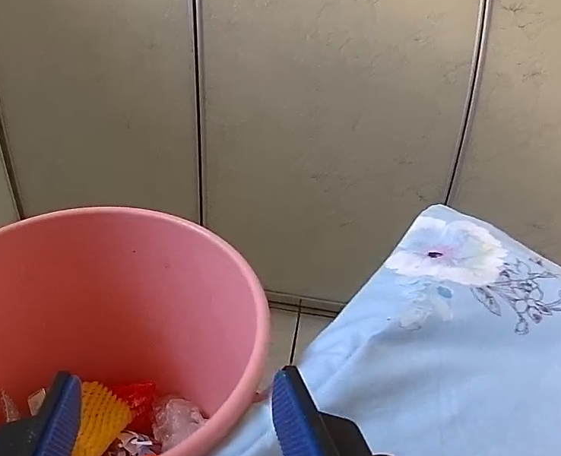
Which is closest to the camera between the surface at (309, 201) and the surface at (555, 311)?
The surface at (555, 311)
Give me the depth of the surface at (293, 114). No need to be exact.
About 0.68 meters
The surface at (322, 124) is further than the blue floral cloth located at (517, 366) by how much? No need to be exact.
About 0.44 meters
